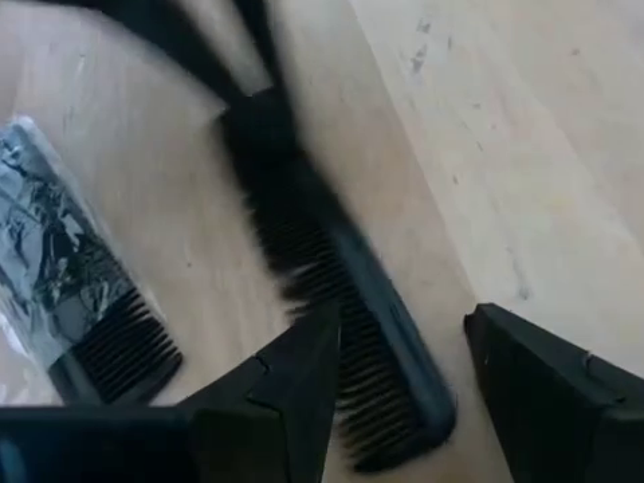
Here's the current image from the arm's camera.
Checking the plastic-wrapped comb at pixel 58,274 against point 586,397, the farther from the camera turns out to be the plastic-wrapped comb at pixel 58,274.
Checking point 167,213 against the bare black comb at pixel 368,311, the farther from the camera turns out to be point 167,213.
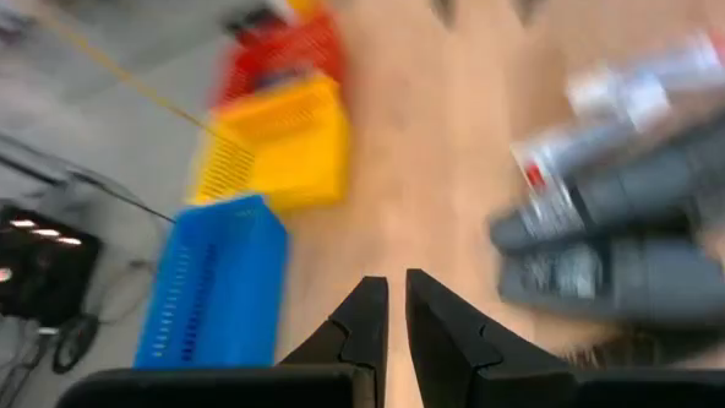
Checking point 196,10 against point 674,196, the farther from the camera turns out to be point 196,10.
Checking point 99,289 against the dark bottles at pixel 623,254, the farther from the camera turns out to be point 99,289.
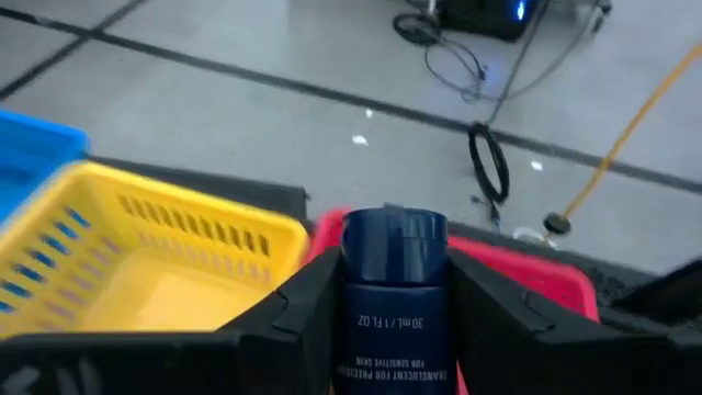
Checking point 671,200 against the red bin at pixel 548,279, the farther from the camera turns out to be point 671,200.
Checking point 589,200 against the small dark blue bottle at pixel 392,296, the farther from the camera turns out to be point 589,200.
